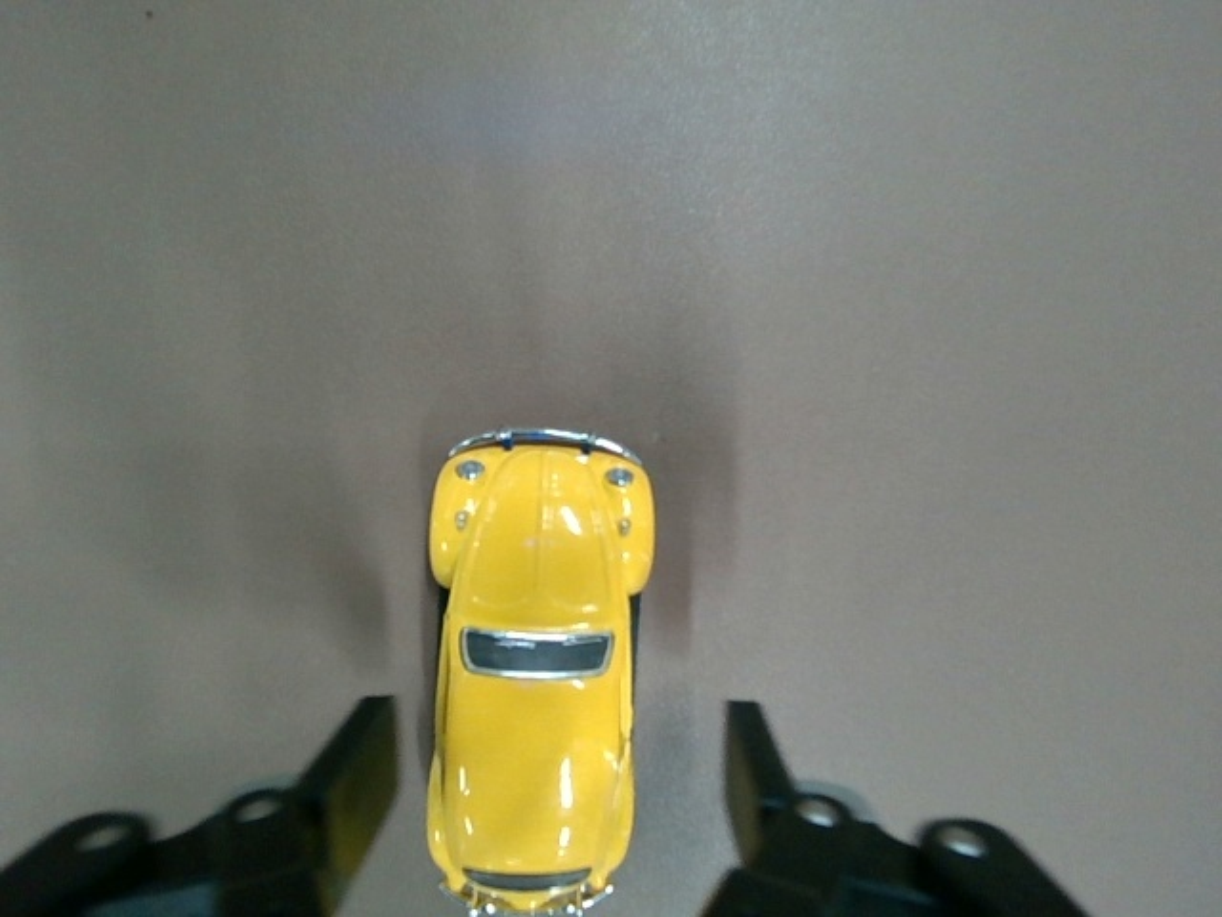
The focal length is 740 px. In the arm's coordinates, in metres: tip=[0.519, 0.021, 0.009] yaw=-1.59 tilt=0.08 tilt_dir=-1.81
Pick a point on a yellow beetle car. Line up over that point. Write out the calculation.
Yellow beetle car: at (537, 669)
Where the gripper would land: (567, 730)
Gap right in the image: about -0.005 m
Gap up in the image: about 0.024 m
Image right, in the arm's axes = (cos(yaw), sin(yaw)) = (cos(-1.59), sin(-1.59)) = (-0.019, -1.000)
Image up, in the arm's axes = (-sin(yaw), cos(yaw)) = (1.000, -0.019)
Move = gap right * image right + gap up * image up = -0.005 * (-0.019, -1.000) + 0.024 * (1.000, -0.019) = (0.024, 0.005) m
Target = tip + move = (0.519, 0.021) + (0.024, 0.005) = (0.543, 0.026) m
Distance to move = sqrt(0.024^2 + 0.005^2) = 0.025 m
Lined up before the move (within 0.02 m)? 0.025 >= 0.02, so no
